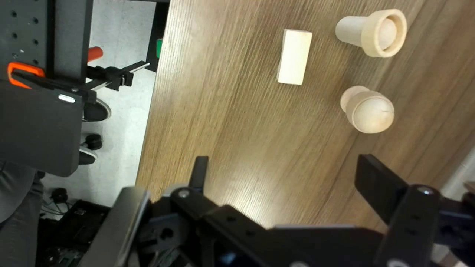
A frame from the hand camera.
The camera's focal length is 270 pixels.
Does the egg-shaped wooden knob at (368, 108) have a width larger than 0.7 inches? Yes or no?
yes
